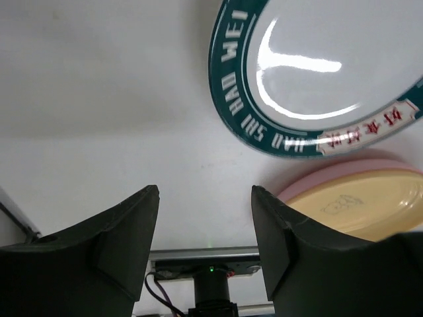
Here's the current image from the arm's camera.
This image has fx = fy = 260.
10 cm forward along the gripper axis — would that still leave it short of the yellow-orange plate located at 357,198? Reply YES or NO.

NO.

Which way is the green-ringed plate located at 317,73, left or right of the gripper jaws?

Right.

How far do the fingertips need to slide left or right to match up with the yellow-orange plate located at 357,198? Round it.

Right by 18 cm.

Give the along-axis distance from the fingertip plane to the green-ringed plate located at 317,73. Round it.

8 cm.

